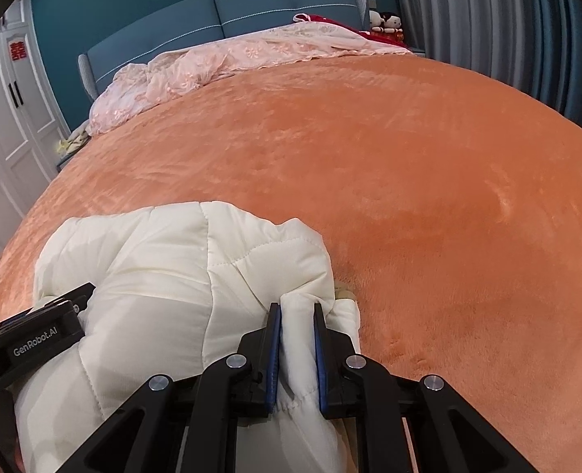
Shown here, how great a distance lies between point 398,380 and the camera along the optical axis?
0.064m

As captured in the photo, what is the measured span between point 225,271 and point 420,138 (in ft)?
0.789

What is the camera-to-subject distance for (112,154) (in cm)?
50.9

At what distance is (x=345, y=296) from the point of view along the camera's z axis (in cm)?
12.0

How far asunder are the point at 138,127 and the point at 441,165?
841 millimetres

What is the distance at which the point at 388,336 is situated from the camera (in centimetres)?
10.2

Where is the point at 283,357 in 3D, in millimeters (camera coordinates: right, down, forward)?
(-3, 44, 84)

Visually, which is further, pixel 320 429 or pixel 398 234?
pixel 398 234

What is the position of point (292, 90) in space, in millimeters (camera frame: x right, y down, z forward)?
(1, -313, 478)

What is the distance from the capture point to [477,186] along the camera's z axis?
162 millimetres

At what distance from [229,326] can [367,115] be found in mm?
308

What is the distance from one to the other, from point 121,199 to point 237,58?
992mm

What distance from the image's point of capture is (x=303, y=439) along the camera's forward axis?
0.063m

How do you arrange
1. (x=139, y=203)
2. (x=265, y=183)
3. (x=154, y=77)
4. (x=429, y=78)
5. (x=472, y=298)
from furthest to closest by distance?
1. (x=154, y=77)
2. (x=429, y=78)
3. (x=139, y=203)
4. (x=265, y=183)
5. (x=472, y=298)

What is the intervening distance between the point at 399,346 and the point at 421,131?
25.0 cm

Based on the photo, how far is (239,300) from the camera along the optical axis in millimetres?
109

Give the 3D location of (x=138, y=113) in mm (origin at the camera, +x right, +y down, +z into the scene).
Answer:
(-701, -577, 916)

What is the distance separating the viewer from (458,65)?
1012 mm

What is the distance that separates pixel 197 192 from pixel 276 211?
99 mm

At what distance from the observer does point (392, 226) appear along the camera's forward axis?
14.9cm

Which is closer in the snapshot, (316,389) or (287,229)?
(316,389)

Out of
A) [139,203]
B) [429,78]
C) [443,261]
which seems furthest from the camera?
[429,78]

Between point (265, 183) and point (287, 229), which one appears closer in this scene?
point (287, 229)
